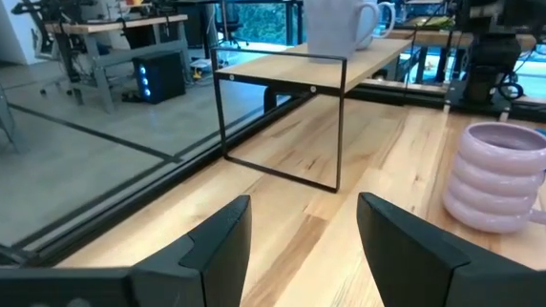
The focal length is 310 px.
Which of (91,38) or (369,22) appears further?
(91,38)

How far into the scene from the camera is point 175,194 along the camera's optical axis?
1.438ft

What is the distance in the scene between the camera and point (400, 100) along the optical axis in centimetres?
73.5

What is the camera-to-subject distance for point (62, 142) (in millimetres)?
2640

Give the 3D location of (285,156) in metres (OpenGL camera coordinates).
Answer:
(0.022, -0.006, -0.525)

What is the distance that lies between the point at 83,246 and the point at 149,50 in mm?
3511

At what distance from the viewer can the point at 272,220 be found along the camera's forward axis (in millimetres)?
382

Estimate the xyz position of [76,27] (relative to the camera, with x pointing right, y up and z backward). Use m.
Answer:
(-1.844, 1.189, -2.891)

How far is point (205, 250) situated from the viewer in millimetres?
66

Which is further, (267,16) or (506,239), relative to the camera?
(267,16)

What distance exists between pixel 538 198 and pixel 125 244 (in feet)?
1.710

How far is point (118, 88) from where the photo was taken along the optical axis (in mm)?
3579

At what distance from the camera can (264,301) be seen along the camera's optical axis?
282mm

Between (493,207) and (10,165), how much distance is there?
116.79 inches

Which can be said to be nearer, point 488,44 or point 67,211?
point 488,44

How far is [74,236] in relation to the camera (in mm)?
350

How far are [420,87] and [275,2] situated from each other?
4.223 meters
